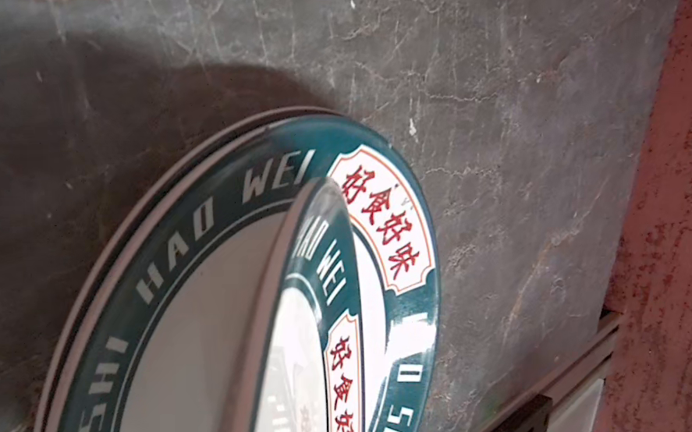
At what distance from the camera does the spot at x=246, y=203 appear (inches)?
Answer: about 5.8 inches
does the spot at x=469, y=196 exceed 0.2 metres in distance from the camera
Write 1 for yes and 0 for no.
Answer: 1
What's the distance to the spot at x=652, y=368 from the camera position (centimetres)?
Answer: about 65.0 centimetres
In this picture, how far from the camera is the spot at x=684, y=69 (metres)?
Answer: about 0.622 metres
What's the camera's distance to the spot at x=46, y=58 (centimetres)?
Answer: about 11.2 centimetres
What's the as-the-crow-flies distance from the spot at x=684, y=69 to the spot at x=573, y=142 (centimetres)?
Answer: about 26.4 centimetres
